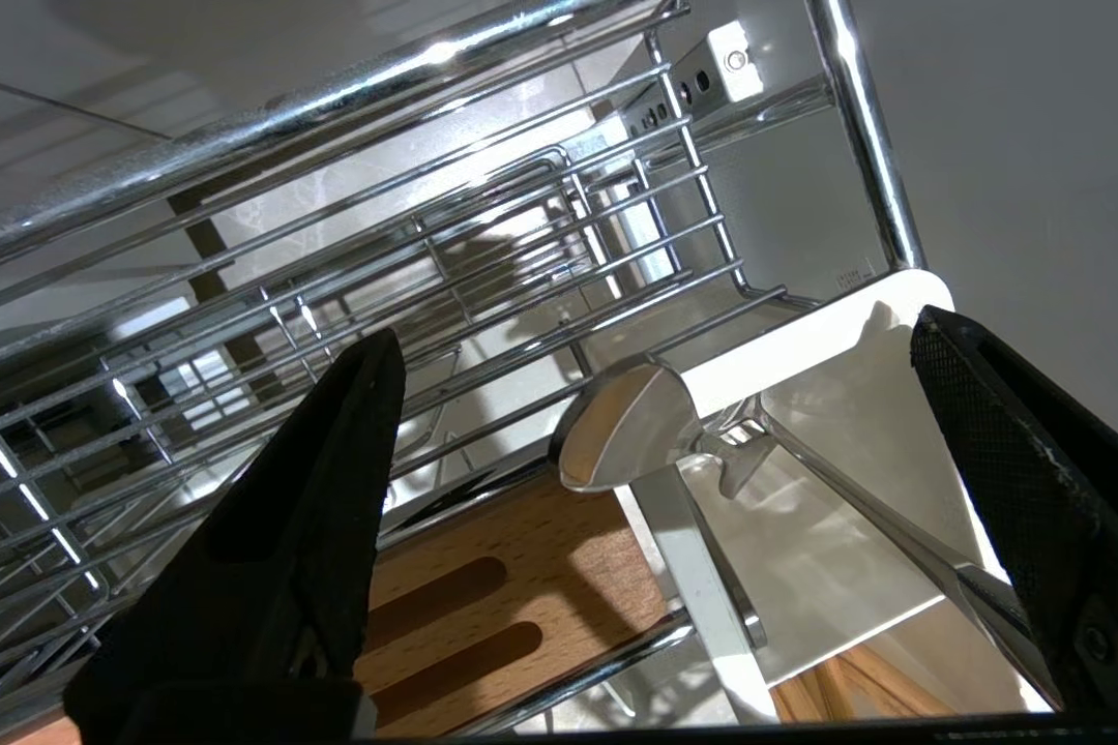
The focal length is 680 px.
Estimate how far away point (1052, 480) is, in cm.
8.5
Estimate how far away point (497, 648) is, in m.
0.158
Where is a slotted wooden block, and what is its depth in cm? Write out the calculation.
Position in the image: (515, 593)
Opposite edges: (450, 522), (533, 691)
Apparent span = √((533 - 450)² + (691 - 522)²) = 188 px
Real span ≈ 4.5 cm
Distance from the camera = focal length · real span / apparent span = 680 · 4.5 / 188 = 16.3 cm
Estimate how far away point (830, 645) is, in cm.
17.4
